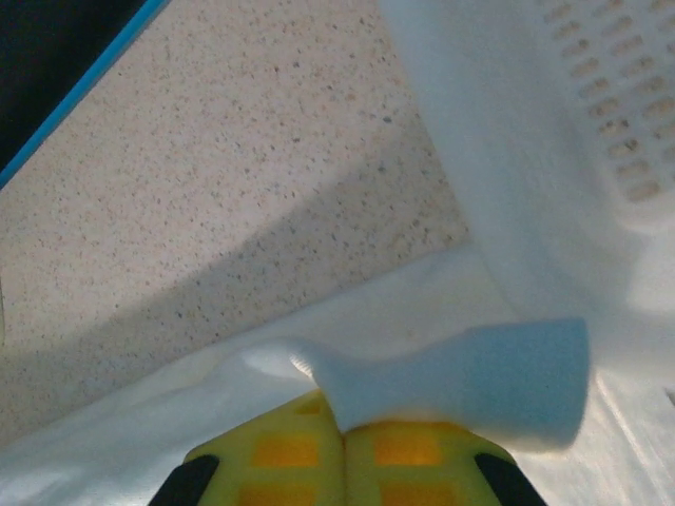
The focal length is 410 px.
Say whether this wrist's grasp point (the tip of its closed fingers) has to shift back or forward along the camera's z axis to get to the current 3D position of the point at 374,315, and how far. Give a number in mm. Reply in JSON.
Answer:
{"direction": "forward", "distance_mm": 122}

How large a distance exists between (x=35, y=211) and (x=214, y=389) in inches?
10.84

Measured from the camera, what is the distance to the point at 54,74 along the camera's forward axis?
0.363 metres

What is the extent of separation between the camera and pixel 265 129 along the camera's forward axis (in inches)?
10.13

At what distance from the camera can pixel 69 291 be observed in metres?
0.352

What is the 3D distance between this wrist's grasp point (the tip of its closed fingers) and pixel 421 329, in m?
0.116

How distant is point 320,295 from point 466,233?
8.7cm

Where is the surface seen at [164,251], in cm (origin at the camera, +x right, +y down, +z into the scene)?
(-12.6, -0.4, 29.6)

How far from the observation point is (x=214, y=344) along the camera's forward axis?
0.268 meters

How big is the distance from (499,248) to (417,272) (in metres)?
0.041

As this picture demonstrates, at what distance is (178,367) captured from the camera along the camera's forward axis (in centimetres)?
28.3

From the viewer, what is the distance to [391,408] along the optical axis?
3.10 inches

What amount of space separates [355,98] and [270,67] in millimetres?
68

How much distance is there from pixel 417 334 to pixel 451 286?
3.0cm

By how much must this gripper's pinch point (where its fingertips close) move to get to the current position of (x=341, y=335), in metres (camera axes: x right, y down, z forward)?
(0.000, 0.008, 0.131)

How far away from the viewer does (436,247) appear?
0.203 meters

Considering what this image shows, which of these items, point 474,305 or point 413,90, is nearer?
point 474,305

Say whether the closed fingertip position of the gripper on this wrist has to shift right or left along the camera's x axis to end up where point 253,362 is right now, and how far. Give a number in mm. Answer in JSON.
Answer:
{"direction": "left", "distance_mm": 51}

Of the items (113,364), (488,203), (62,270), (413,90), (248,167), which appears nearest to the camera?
(488,203)

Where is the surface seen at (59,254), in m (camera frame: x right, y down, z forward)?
(-0.247, -0.002, 0.361)

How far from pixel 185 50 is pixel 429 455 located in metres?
0.318

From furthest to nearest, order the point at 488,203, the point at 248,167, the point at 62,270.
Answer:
1. the point at 62,270
2. the point at 248,167
3. the point at 488,203

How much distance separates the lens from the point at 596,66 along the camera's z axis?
0.560ft

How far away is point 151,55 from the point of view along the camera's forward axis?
31.4 centimetres

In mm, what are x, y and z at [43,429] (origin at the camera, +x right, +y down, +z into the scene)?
(-261, 152, 360)

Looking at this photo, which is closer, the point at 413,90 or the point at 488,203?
the point at 488,203
